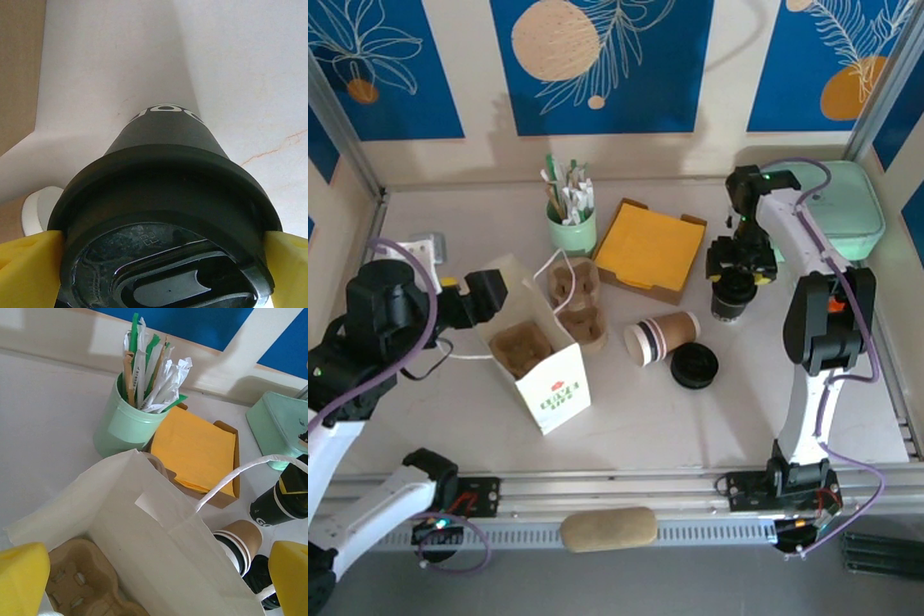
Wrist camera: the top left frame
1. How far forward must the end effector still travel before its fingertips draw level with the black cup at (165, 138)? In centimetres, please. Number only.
2.0
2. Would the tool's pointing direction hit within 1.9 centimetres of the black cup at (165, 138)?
no
